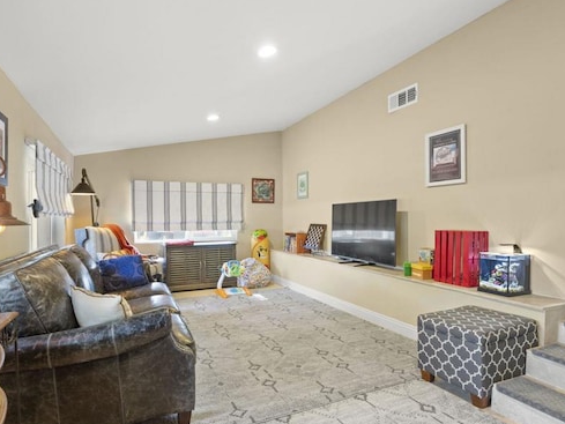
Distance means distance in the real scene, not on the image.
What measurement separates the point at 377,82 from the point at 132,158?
12.6 feet

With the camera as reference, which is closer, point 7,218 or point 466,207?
point 7,218

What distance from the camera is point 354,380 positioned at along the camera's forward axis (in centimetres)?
246

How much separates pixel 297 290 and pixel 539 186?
11.3ft

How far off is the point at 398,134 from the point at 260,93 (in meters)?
1.63

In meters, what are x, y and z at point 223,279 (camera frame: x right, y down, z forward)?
(-0.94, 1.05, 5.25)

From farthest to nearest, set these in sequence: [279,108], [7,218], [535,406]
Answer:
1. [279,108]
2. [535,406]
3. [7,218]

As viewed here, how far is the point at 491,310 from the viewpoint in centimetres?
256

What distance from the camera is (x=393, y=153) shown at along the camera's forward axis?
3.85m

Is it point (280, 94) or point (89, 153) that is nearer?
point (280, 94)

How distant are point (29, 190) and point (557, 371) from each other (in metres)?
4.15

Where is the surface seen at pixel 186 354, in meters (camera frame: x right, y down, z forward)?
(-0.52, 0.77, 1.80)

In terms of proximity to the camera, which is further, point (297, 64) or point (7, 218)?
point (297, 64)

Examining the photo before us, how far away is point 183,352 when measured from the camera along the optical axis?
5.87 feet

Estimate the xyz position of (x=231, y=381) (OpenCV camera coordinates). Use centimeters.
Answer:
(-37, 122, 242)

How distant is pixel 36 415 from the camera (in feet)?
5.06

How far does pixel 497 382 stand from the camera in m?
2.14

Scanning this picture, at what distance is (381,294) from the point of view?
360 cm

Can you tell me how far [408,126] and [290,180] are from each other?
2760 millimetres

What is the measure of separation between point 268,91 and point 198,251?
2.81 metres

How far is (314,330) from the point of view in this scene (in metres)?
3.50

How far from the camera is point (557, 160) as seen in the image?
251 cm

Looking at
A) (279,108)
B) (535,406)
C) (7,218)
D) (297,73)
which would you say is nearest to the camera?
(7,218)
